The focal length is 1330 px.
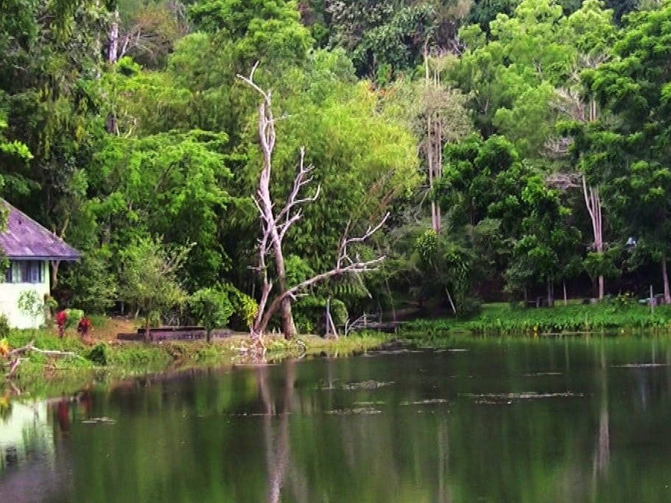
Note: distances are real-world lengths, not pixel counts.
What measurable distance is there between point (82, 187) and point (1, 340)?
7617mm

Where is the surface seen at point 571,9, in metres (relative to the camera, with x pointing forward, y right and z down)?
(66.66, 11.88, -12.19)

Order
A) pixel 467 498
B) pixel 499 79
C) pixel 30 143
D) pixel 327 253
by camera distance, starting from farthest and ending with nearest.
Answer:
pixel 499 79 > pixel 327 253 > pixel 30 143 > pixel 467 498

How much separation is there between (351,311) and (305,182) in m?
7.48

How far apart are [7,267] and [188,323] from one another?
1485 centimetres

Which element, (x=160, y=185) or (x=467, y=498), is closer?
(x=467, y=498)

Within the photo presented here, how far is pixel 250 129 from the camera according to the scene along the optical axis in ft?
140

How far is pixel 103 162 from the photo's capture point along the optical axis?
3983cm

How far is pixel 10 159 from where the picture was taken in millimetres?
36514

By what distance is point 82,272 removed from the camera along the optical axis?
125 feet

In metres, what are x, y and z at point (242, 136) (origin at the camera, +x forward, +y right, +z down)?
(42.84, -2.97, -3.69)

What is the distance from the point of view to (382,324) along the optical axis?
4788 cm

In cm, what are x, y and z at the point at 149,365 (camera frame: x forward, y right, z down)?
(3435, -474, 292)

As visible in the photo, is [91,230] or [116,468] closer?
[116,468]

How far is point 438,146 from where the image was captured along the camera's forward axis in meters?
52.3

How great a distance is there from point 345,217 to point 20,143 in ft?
50.7

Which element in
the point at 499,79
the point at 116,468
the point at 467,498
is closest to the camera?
the point at 467,498

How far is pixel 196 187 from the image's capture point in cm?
3964

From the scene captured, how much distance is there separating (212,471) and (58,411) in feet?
26.7

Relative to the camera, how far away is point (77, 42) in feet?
114

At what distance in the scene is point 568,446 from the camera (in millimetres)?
17260

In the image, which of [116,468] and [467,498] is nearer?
[467,498]

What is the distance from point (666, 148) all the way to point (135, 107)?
18.3 m
